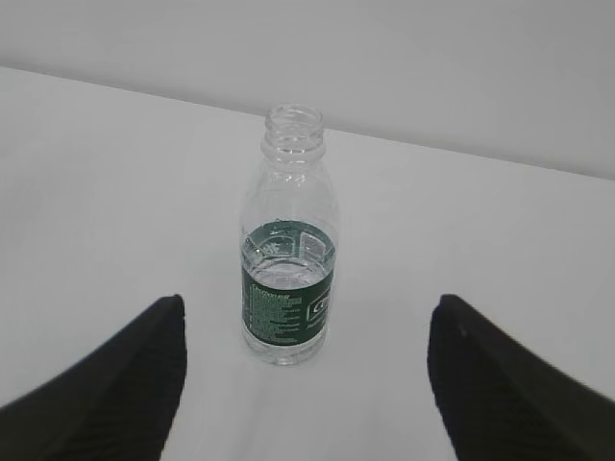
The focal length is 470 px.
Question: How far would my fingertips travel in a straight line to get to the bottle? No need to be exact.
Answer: 136 mm

